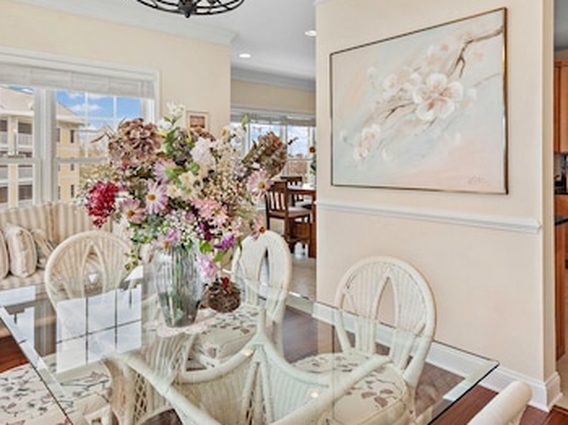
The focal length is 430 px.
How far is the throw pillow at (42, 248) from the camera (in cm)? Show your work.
Edges: (37, 228), (44, 267)
Real size ≈ 28.5 cm
Size in the image = √((44 - 37)² + (267 - 228)²) = 40 px
Depth = focal length · real size / size in the image = 430 · 28.5 / 40 = 306.4 cm
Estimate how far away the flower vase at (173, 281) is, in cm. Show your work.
Edges: (170, 246), (187, 326)
Real size ≈ 32.0 cm
Size in the image = √((187 - 170)² + (326 - 246)²) = 82 px
Depth = focal length · real size / size in the image = 430 · 32.0 / 82 = 167.8 cm
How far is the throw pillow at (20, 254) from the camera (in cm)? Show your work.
Edges: (17, 225), (25, 278)
Real size ≈ 35.8 cm
Size in the image = √((25 - 17)² + (278 - 225)²) = 54 px
Depth = focal length · real size / size in the image = 430 · 35.8 / 54 = 285.1 cm
